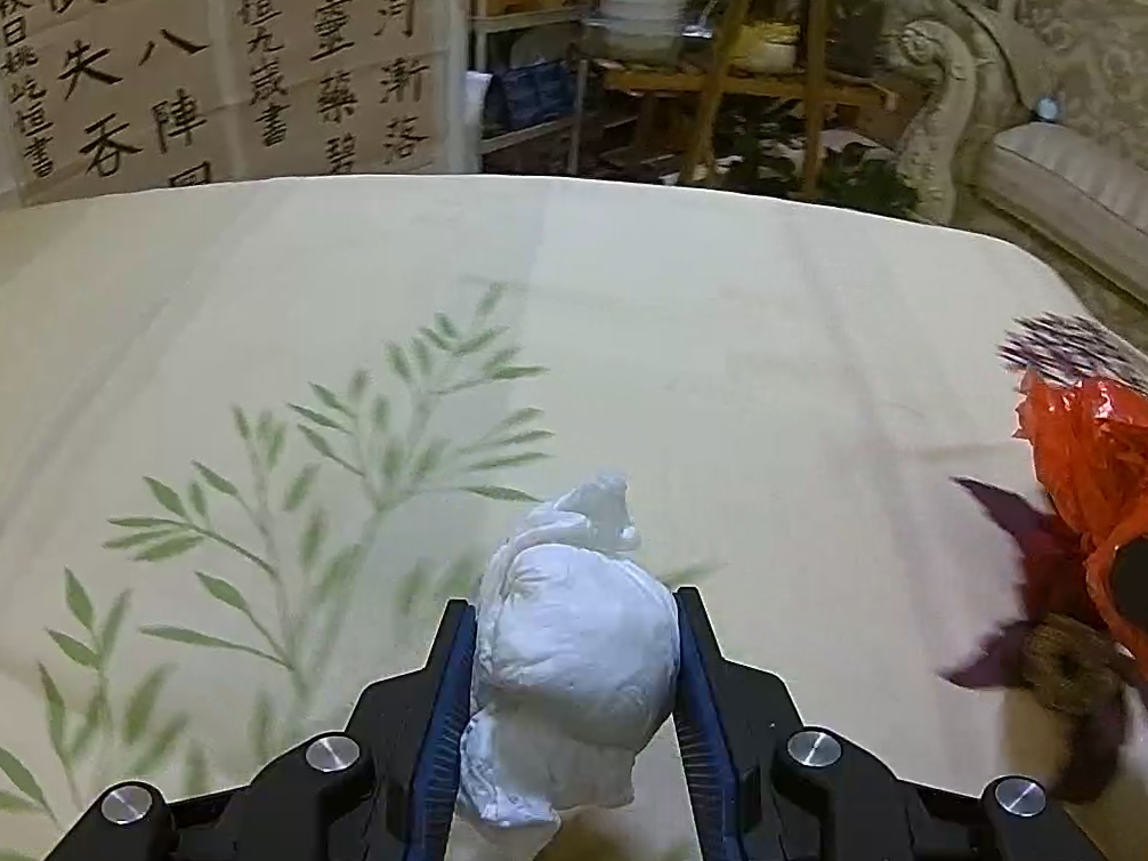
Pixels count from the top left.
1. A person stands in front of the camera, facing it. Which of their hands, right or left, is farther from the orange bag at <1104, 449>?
right
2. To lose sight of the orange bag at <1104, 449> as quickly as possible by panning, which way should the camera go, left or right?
left
